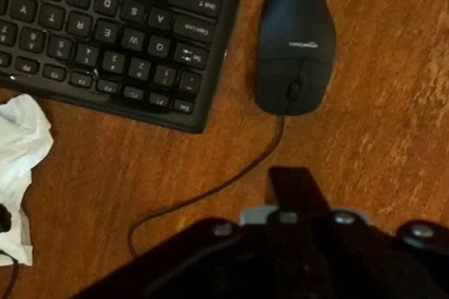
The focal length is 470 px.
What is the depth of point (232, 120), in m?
0.385
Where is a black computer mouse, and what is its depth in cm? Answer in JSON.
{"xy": [297, 31], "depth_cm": 34.3}
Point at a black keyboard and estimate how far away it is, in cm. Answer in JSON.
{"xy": [66, 8], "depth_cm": 32.6}
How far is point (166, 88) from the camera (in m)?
0.351
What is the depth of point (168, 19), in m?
0.336
